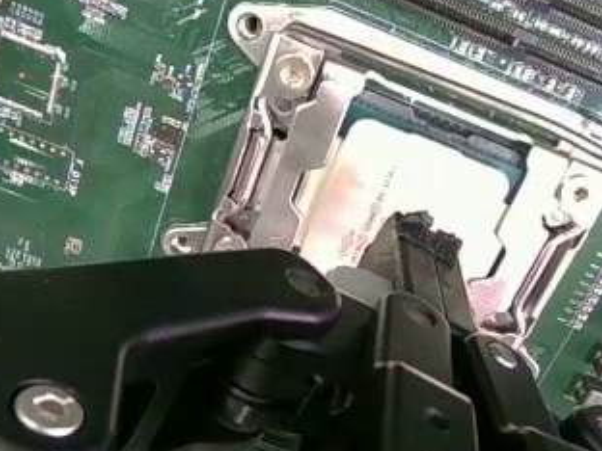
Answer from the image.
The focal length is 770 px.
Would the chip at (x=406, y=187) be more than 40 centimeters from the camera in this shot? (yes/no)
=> no
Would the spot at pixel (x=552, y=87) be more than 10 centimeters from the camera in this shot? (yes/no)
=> yes
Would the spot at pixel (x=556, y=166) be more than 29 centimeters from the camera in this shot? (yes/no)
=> no
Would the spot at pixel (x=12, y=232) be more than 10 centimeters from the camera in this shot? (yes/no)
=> yes
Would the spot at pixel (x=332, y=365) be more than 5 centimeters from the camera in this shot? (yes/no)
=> yes
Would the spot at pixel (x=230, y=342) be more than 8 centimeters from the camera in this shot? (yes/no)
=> yes
